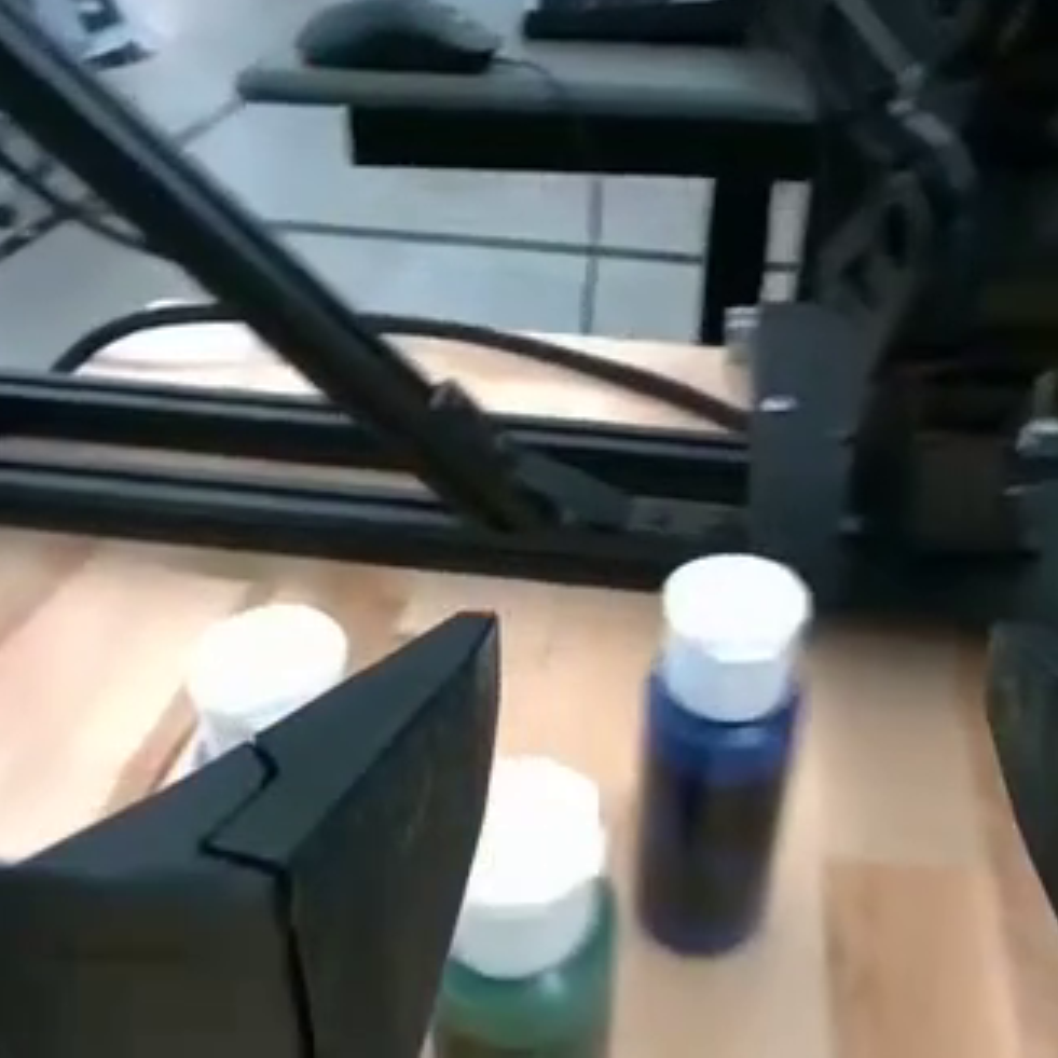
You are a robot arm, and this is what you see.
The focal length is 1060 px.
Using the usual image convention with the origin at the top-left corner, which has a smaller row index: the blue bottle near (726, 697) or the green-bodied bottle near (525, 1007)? The blue bottle.
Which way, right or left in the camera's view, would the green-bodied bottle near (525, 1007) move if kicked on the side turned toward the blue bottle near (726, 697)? Left.
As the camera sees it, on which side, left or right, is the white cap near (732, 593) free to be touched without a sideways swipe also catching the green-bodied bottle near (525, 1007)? Right.
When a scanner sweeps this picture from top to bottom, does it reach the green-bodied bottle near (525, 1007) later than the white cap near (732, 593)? Yes.
